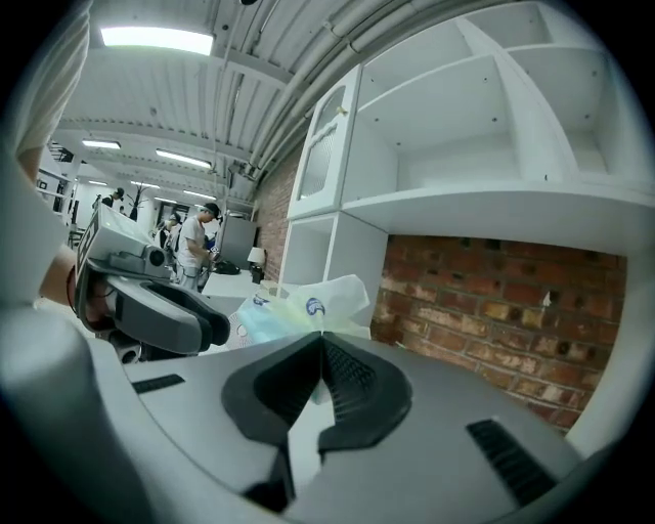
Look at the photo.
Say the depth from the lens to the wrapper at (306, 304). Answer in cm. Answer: I'd estimate 13.0cm.
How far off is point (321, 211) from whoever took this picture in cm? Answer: 39.8cm, roughly.
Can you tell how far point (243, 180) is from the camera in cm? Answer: 317.7cm, roughly.
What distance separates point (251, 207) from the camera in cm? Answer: I'd say 302.0cm.
